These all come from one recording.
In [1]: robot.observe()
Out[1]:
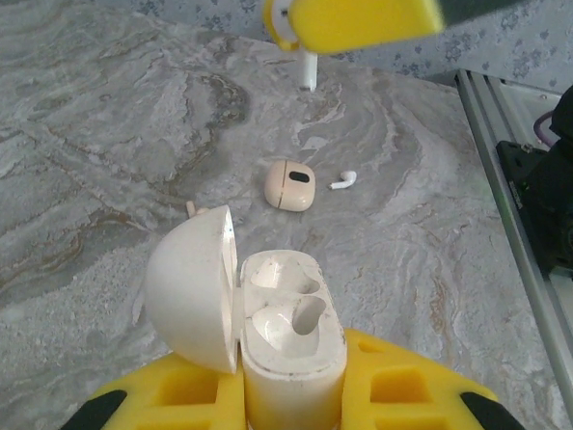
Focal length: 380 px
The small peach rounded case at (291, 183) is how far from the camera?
0.332 m

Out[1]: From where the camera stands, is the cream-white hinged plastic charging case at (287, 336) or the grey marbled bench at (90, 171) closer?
the cream-white hinged plastic charging case

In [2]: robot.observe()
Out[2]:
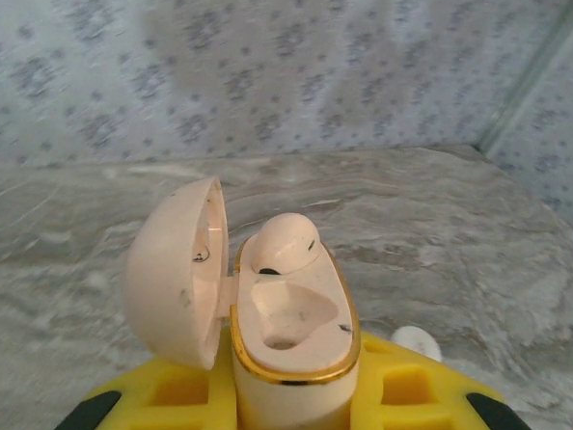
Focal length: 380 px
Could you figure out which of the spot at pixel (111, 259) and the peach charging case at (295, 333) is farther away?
the spot at pixel (111, 259)

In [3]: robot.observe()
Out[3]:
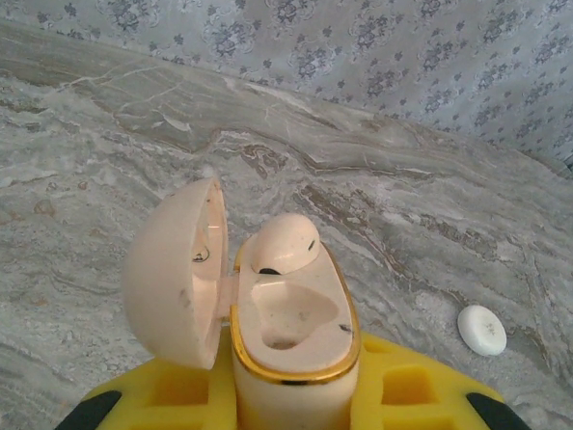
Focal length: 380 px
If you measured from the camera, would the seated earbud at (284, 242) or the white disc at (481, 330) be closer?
the seated earbud

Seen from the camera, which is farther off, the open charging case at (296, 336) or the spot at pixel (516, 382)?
the spot at pixel (516, 382)

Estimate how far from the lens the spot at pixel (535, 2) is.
0.489 m

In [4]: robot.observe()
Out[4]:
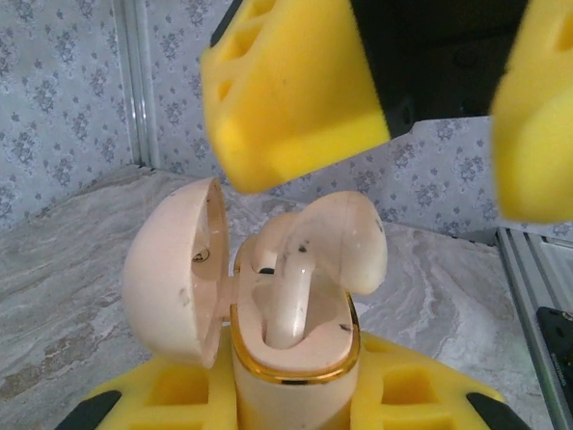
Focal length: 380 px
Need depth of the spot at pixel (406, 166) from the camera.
0.665 m

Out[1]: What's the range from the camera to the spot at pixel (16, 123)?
0.350 m

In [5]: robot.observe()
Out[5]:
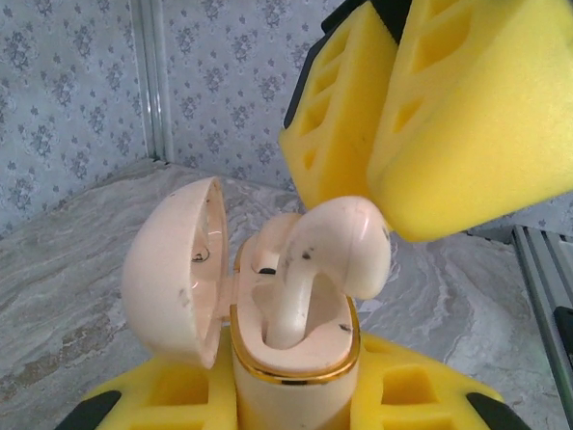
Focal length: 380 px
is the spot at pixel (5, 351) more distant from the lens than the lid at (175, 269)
yes

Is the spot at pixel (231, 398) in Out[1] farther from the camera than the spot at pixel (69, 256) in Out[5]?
no

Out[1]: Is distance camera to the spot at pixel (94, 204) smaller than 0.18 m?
no

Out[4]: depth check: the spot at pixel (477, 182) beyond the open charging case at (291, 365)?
yes

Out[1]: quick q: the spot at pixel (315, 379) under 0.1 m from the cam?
yes

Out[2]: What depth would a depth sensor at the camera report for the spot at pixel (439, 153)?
0.726 m

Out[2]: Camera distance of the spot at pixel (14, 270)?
0.326 m

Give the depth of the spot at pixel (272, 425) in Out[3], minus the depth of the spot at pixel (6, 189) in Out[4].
-0.477 m

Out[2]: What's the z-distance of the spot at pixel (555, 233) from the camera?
0.622 m

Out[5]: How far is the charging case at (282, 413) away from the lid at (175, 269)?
0.030 m

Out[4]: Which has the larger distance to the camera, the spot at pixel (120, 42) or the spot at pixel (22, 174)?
the spot at pixel (120, 42)

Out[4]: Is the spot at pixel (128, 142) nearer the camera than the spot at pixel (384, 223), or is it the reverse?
the spot at pixel (384, 223)

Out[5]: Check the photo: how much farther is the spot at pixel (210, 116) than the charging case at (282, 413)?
0.692 m

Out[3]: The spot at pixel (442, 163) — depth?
0.557 m

